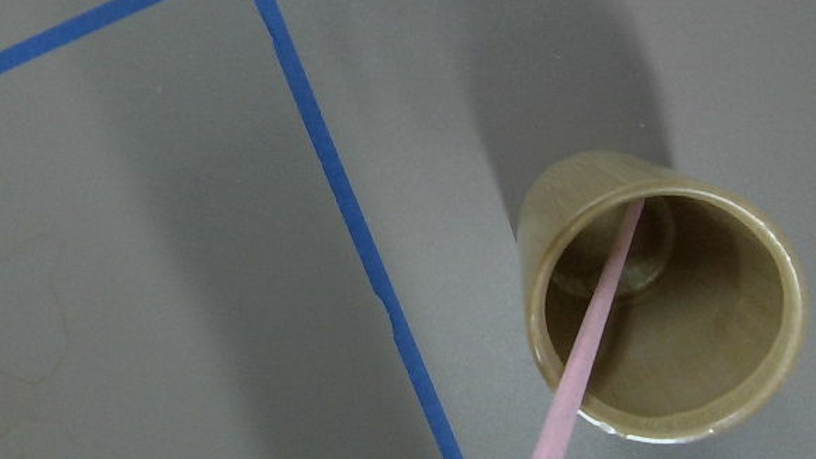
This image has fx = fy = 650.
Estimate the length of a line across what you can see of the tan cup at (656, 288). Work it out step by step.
Actual span ≈ 8.1 cm
Endpoints: (609, 431), (692, 180)
Span in pixels = √((692 − 609)² + (431 − 180)²) = 264 px
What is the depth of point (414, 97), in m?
0.32
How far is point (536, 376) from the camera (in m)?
0.33
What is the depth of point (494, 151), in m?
0.32
